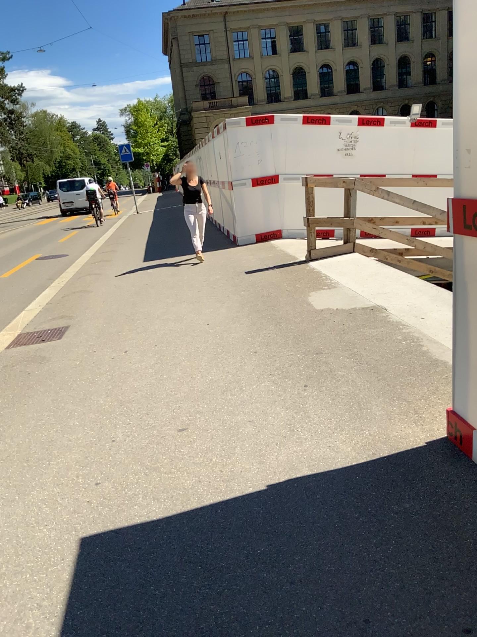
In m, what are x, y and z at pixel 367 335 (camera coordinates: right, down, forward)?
(0.96, 0.14, 3.94)

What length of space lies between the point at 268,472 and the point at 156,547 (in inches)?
24.5

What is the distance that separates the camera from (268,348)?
3975 millimetres

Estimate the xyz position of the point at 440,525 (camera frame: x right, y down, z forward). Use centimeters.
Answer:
(74, 77, 196)

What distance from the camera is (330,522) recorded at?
6.72 feet

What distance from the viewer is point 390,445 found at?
252 centimetres

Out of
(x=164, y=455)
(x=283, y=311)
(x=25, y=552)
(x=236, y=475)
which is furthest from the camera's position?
(x=283, y=311)

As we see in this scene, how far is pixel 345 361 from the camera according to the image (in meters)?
3.55

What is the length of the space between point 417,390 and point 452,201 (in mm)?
1240

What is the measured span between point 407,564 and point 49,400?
101 inches

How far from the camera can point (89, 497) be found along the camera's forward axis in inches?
95.1

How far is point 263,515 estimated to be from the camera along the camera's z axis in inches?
84.4

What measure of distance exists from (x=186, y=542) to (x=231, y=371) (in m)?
1.69

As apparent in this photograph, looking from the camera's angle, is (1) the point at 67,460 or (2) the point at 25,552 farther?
(1) the point at 67,460

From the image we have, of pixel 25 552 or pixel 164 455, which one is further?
pixel 164 455

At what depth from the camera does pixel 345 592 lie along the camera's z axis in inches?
67.2

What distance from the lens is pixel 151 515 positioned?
7.36 feet

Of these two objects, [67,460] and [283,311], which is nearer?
[67,460]

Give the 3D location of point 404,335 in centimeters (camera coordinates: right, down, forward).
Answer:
(121, 14, 386)

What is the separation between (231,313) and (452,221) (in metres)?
2.94

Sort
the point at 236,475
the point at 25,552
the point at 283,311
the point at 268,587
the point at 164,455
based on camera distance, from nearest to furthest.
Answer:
1. the point at 268,587
2. the point at 25,552
3. the point at 236,475
4. the point at 164,455
5. the point at 283,311

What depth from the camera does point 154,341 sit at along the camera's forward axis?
4.45m

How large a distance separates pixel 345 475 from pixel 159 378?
1.72 m
